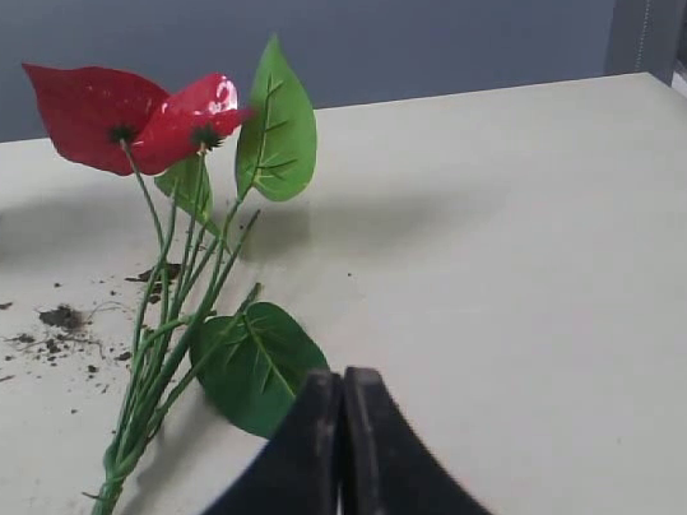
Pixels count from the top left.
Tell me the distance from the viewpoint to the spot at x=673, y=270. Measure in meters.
Roughly 0.415 m from the viewpoint.
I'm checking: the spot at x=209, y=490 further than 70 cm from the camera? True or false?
False
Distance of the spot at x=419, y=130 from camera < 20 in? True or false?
False
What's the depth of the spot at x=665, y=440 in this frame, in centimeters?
Roughly 31.3 cm.
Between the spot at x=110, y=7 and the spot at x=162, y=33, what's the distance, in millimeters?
~64 mm
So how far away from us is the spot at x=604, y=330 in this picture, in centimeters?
Its depth is about 37.5 cm.
